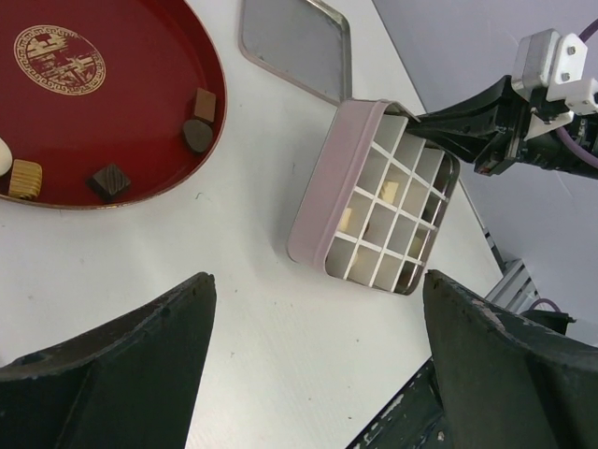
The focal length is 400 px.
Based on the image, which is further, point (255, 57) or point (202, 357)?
point (255, 57)

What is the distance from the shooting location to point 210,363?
373mm

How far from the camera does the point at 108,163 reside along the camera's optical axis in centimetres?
37.3

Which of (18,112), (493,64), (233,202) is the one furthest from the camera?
(493,64)

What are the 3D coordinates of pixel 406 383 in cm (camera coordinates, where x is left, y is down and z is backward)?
(-13.9, 20.4, -50.8)

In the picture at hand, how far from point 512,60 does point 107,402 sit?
818mm

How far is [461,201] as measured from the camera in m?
0.73

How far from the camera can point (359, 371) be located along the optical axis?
1.539 ft

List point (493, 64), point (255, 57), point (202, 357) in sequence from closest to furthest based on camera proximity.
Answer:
point (202, 357) < point (255, 57) < point (493, 64)

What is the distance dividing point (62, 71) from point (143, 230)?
0.16 metres

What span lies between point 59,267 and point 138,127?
0.15 meters

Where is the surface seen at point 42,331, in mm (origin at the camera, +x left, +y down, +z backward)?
(190, 79, -309)

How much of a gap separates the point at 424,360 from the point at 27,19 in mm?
580

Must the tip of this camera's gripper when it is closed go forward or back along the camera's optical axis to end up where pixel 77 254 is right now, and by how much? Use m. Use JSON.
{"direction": "forward", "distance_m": 0.189}

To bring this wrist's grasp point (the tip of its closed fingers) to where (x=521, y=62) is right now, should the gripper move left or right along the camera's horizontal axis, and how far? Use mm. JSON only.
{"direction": "right", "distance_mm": 154}

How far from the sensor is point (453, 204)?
0.71 m

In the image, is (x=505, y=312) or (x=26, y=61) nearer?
(x=505, y=312)

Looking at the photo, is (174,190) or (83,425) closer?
(83,425)

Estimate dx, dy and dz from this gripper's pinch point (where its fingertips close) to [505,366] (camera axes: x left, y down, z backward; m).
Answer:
(-0.034, 0.009, 0.071)

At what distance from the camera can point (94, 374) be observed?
0.232 ft

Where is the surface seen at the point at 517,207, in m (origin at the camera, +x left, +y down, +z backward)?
(-0.432, -0.034, -0.772)

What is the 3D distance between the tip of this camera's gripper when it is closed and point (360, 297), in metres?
0.37

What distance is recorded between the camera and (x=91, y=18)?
0.41 m

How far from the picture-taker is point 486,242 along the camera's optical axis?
0.73m

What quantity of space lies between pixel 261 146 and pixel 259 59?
0.12 m

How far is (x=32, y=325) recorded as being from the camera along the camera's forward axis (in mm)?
307

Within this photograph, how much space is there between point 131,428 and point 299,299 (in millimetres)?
371
